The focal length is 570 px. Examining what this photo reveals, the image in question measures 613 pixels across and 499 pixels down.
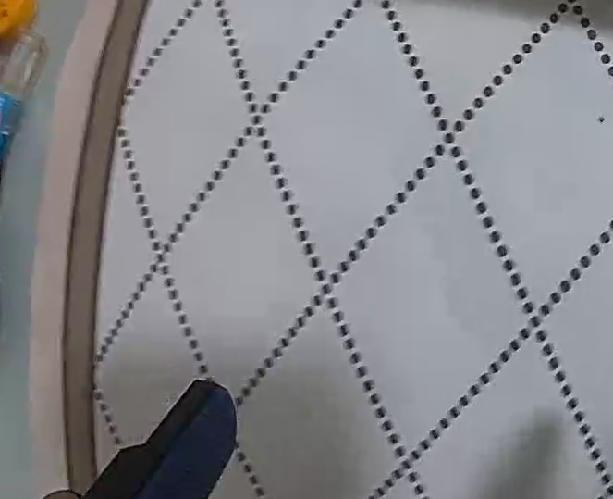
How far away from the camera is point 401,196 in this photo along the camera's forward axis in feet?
0.569

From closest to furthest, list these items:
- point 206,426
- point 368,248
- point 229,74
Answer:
point 206,426 < point 368,248 < point 229,74

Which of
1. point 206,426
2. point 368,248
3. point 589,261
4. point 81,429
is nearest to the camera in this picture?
point 206,426

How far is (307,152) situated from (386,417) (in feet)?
0.292

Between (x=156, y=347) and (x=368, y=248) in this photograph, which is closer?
(x=368, y=248)

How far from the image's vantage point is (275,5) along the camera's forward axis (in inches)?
7.55

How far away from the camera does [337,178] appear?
0.594 ft

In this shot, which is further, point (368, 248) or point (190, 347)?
point (190, 347)

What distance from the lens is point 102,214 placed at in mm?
218

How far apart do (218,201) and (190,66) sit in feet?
0.173

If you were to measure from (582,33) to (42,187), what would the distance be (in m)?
0.222

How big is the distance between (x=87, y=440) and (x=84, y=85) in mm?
146

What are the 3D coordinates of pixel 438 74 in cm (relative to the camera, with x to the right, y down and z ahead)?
(4.0, -5.5, 17.0)

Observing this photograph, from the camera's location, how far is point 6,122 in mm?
242

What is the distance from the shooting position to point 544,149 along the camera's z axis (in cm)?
15.7

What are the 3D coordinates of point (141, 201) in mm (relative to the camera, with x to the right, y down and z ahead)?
(-63, -17, 210)

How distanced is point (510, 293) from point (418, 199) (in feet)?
0.132

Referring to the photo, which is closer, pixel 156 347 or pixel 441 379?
pixel 441 379

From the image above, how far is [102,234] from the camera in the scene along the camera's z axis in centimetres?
21.8

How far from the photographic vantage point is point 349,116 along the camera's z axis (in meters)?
0.180

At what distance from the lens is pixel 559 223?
15.6 cm

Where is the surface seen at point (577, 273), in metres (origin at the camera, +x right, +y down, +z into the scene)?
(0.079, 0.008, 0.153)
